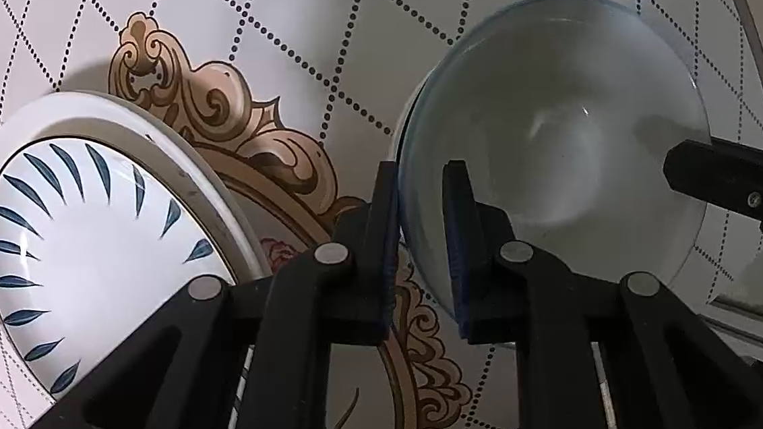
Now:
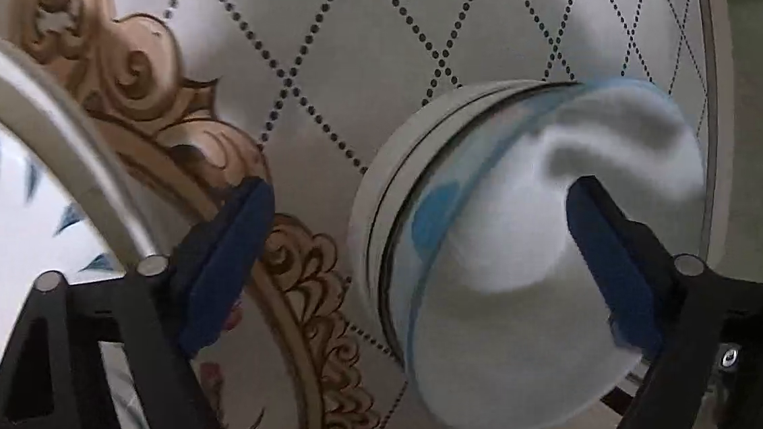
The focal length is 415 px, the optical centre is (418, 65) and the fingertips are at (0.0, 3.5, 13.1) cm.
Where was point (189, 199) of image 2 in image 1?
[267, 194]
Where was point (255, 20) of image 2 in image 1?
[299, 47]
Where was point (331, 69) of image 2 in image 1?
[365, 72]
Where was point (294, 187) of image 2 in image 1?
[351, 171]
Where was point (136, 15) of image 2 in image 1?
[208, 63]
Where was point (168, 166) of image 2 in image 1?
[249, 171]
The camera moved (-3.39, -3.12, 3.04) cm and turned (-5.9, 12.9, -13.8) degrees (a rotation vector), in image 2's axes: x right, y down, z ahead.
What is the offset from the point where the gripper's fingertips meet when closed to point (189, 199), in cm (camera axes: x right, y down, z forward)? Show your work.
Match in image 1: (267, 194)
Lens distortion: too large to triangulate
Estimated depth ~ 14.2 cm
Right of the camera ~ -9.2 cm
Down from the camera ~ 5.4 cm
Offset = (right, down, depth) - fingertips = (-9.2, 5.4, 14.2) - (0.0, 3.5, 13.1) = (-9.2, 1.9, 1.1) cm
Would closing now pinch that exact spot? no
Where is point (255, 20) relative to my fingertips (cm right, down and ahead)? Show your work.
Match in image 1: (299, 47)
Lens distortion: small
Corrected for the turn = (299, 47) rotated by (5.9, -12.9, 13.8) degrees = (202, -43)
Parallax in y = -43 - 20 = -63 px
Pixels from centre = -43 - 65 = -108 px
Depth = (focal length * move down - pixels from centre * move ahead) / parallax = (415 * (-3.12) - (-108) * 3.04) / (-63) = (-1294.8 - (-328.32)) / (-63) = -966.48 / (-63) = 15.3 cm
Right of the camera ~ -6.3 cm
Down from the camera ~ -1.8 cm
Offset = (right, down, depth) - fingertips = (-6.3, -1.8, 15.3) - (0.0, 3.5, 13.1) = (-6.3, -5.3, 2.2) cm
Would closing now pinch that exact spot? no
